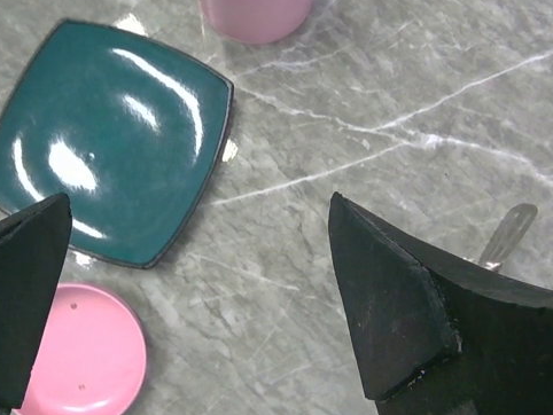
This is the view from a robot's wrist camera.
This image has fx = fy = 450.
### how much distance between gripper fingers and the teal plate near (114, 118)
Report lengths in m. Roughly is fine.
0.25 metres

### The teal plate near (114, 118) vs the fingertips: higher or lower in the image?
higher

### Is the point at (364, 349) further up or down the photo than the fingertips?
down

